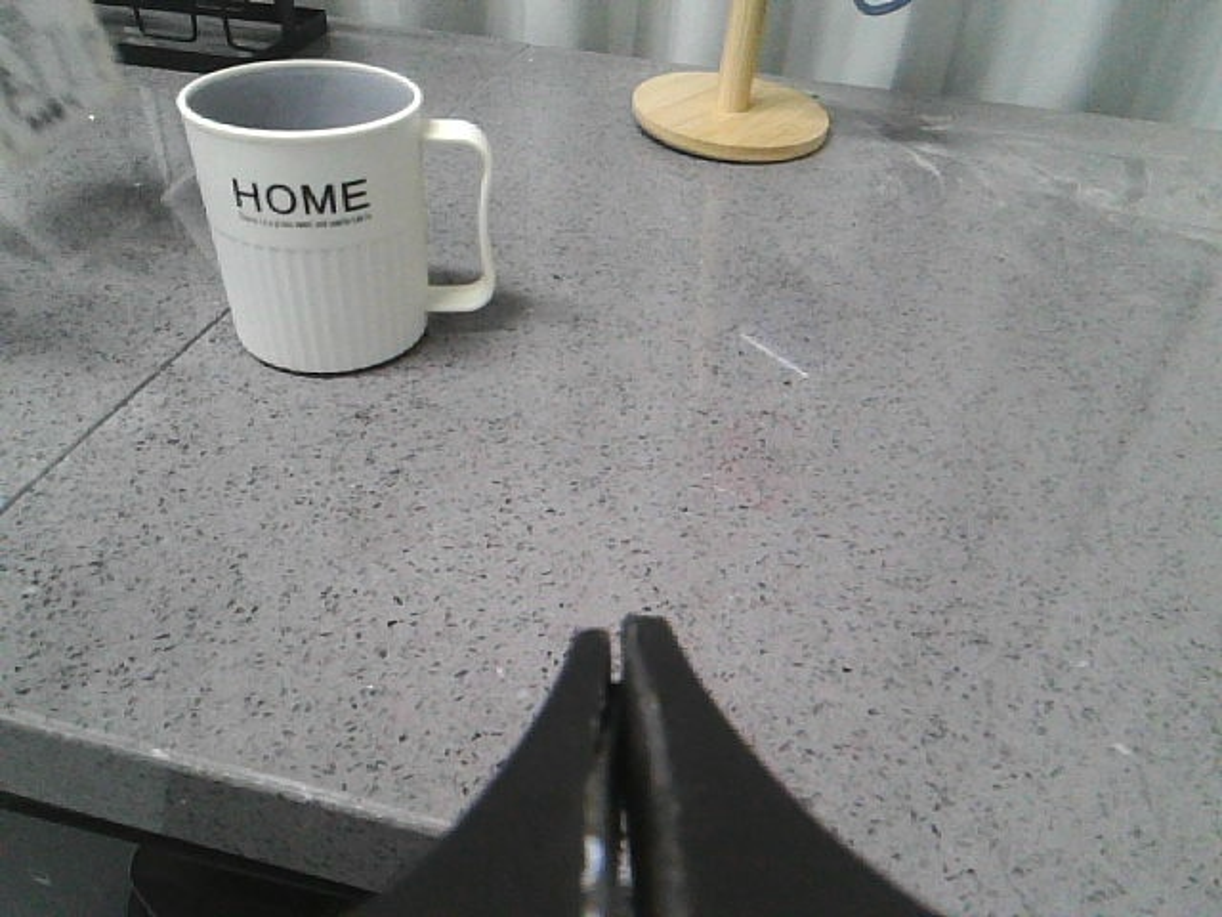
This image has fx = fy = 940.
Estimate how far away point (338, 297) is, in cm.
34.3
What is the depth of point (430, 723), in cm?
24.4
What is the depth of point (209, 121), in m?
0.307
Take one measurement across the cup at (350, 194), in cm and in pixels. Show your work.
Actual size ≈ 11.5 cm
Edge pixels: (316, 59), (392, 355)
Apparent size = √((392 − 316)² + (355 − 59)²) = 306 px
